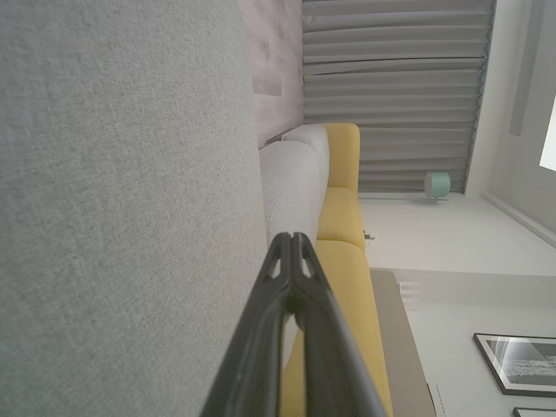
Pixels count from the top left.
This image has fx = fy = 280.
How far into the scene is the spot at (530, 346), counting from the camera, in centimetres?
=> 150.7
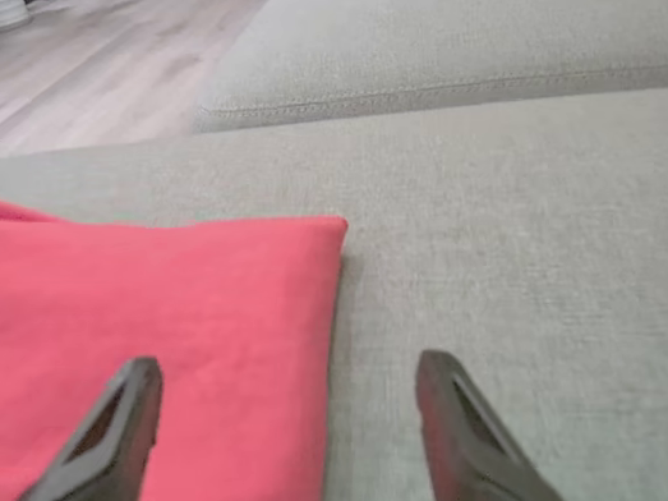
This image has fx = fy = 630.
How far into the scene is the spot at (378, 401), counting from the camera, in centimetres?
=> 17.9
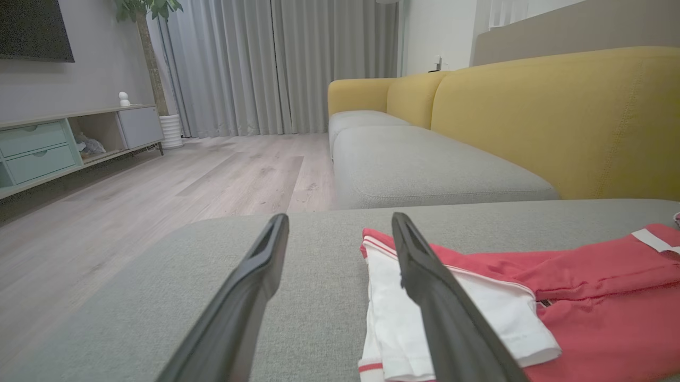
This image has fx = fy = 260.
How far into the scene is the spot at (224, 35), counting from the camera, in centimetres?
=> 311.9
